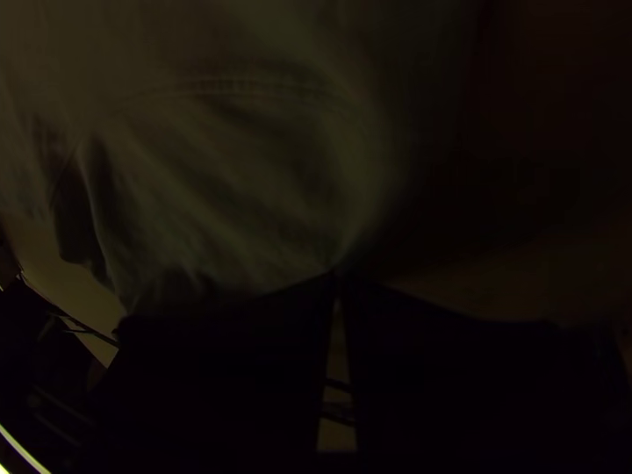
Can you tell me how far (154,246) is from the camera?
0.120 metres

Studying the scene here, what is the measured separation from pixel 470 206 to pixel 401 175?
0.028 metres

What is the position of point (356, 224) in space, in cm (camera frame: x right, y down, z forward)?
(1.2, -0.4, 8.6)

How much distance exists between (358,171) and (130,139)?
90mm

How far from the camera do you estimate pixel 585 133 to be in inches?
2.29

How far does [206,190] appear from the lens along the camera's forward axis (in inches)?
3.62

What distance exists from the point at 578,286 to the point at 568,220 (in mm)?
41

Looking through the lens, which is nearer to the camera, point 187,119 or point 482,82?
point 482,82

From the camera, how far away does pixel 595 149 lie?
5.9 cm

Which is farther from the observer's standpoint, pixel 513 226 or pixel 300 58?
pixel 513 226

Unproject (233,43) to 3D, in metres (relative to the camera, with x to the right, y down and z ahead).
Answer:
(-0.024, -0.052, 0.069)

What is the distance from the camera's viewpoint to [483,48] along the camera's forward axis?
0.176 ft

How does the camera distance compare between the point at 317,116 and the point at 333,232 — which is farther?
the point at 333,232

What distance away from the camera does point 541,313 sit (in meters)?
0.106

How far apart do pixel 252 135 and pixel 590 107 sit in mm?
99

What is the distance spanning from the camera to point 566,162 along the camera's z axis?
6.5cm

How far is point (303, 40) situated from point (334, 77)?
0.041 feet

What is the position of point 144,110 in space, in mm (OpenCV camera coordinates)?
(-63, -43, 88)

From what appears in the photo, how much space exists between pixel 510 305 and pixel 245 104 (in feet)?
0.410

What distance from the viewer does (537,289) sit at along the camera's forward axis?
0.320ft

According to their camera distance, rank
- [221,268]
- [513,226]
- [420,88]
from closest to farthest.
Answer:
[420,88]
[513,226]
[221,268]

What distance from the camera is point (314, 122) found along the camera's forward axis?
70 mm

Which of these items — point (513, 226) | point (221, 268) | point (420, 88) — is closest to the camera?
point (420, 88)
